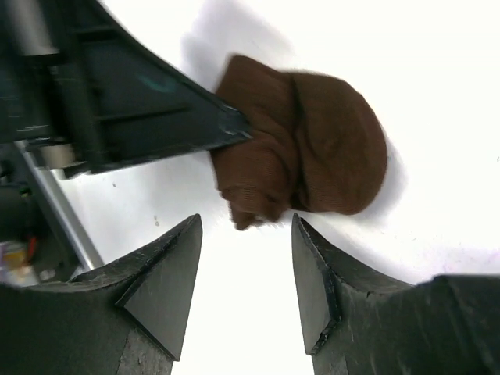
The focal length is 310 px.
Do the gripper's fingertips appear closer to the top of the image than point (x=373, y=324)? Yes.
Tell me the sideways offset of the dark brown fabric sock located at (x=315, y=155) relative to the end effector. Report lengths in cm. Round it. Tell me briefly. From here, 4 cm right.
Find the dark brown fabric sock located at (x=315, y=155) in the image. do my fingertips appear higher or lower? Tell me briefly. The fingertips are lower in the image.
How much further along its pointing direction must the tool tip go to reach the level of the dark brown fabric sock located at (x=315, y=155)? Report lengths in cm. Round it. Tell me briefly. Roughly 4 cm.
